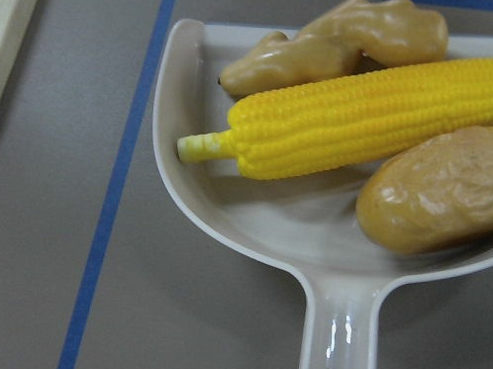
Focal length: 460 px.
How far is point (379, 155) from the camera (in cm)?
24.4
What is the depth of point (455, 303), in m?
0.253
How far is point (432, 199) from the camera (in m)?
0.212
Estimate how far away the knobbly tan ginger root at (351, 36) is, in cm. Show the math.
Real span: about 11.6 cm
Edge pixels: (243, 56), (445, 20)
Span in pixels = sqrt((445 - 243)^2 + (56 - 20)^2) = 205 px
Depth = focal length * real span / span in pixels = 460 * 11.6 / 205 = 26.0 cm
